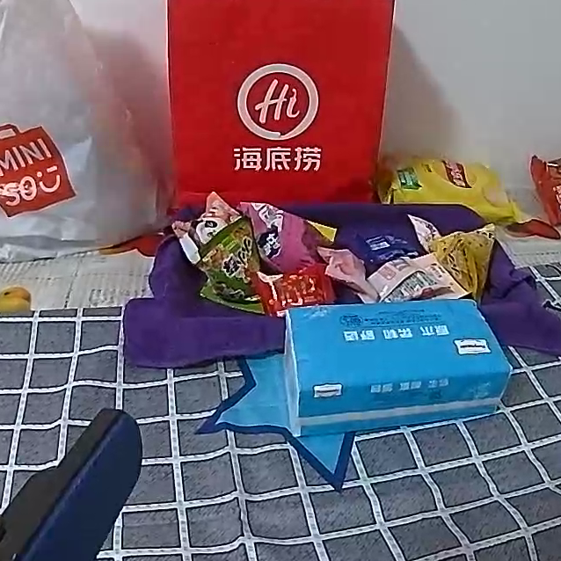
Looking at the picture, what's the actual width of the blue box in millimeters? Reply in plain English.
Maybe 93 mm.

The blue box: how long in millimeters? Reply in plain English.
It's 159 mm long.

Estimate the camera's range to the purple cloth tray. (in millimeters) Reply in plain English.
408 mm or so.

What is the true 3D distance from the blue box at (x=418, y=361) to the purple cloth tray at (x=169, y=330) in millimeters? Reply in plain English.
Estimated: 194 mm.

